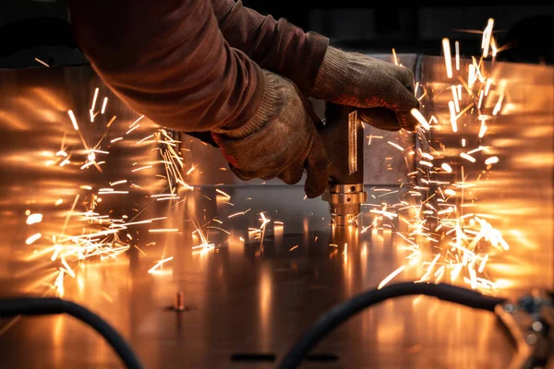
Along its longest axis, the ribbed cuff at pixel (261, 110) measures 0.09 m.
The physical width of the welding torch at pixel (348, 157) comes out to 0.05 m.
The ribbed cuff at pixel (261, 110) is at a depth of 1.22 m.
